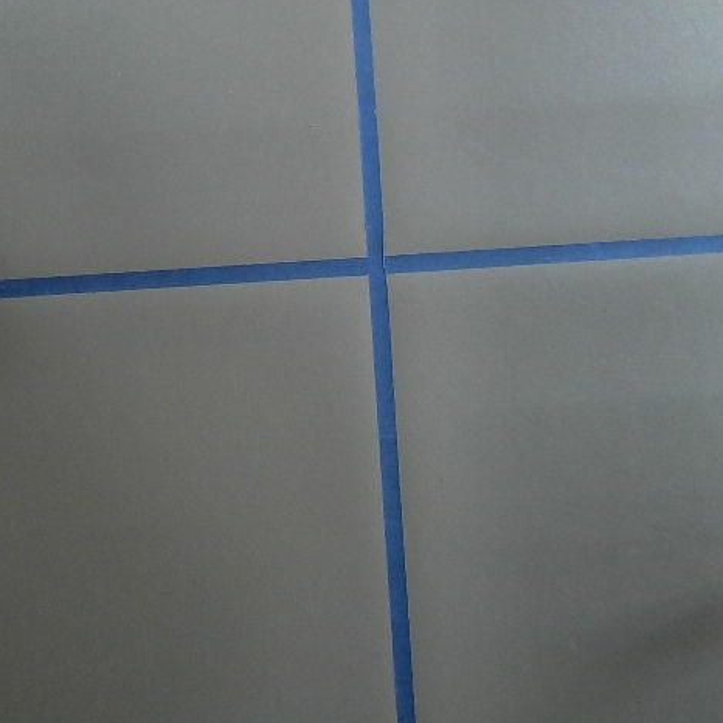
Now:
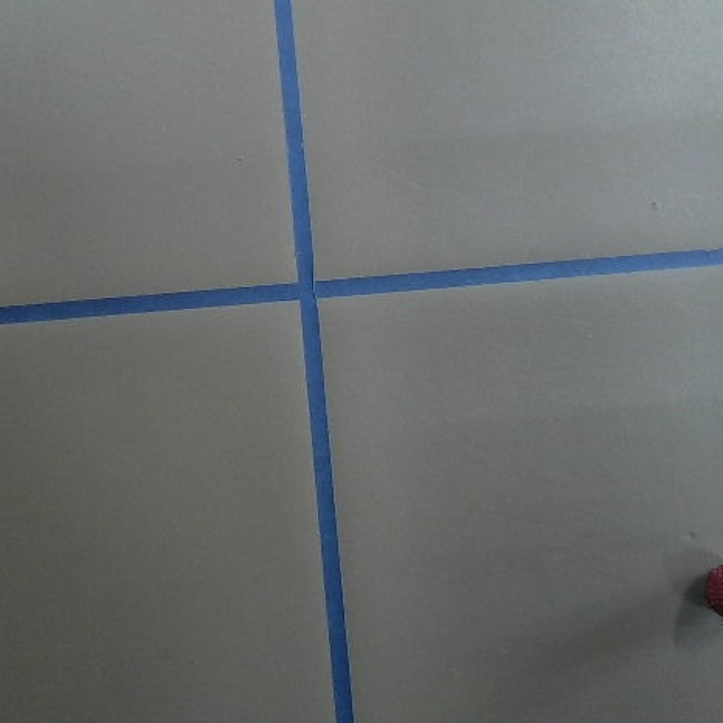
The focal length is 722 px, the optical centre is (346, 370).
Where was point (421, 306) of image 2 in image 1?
[496, 284]
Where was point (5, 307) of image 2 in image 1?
[63, 277]
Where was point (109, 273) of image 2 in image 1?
[170, 244]
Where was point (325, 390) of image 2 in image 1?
[392, 370]
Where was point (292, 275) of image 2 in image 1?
[361, 249]
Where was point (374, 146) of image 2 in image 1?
[451, 113]
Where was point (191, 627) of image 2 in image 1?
[250, 612]
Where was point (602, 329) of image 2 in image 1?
[688, 313]
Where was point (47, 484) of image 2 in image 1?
[104, 461]
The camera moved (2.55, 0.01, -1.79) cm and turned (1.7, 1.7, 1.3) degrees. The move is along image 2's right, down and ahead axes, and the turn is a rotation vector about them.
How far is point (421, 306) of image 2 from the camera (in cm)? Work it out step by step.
Same point in image 1: (496, 284)
Lens distortion: small
Without the rotation = (496, 284) rotated by (-1.7, -1.7, -1.3) degrees = (472, 303)
Shift in x = 472 − 421 = 51 px
Pixels from centre = 472 − 346 = 126 px
Depth = (focal length × move right − pixels from centre × move ahead) / shift = (722 × 2.55 − 126 × (-1.79)) / 51 = (1841.1 − (-225.54)) / 51 = 2066.64 / 51 = 40.5 cm
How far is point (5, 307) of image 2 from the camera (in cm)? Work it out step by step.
Same point in image 1: (63, 277)
Lens distortion: small
Without the rotation = (63, 277) rotated by (-1.7, -1.7, -1.3) degrees = (37, 304)
Shift in x = 37 − 5 = 32 px
Pixels from centre = 37 − 346 = -309 px
Depth = (focal length × move right − pixels from centre × move ahead) / shift = (722 × 2.55 − (-309) × (-1.79)) / 32 = (1841.1 − 553.11) / 32 = 1287.99 / 32 = 40.2 cm
